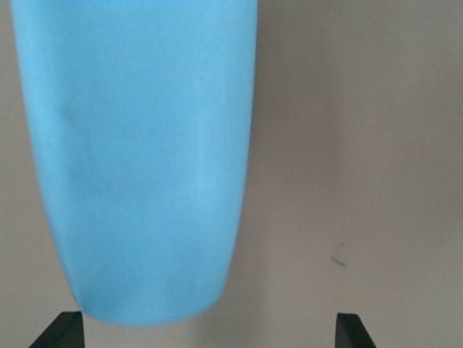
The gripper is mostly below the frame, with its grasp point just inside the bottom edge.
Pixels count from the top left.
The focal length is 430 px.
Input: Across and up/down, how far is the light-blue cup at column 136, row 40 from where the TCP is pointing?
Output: 2.7 centimeters left, 11.3 centimeters up.
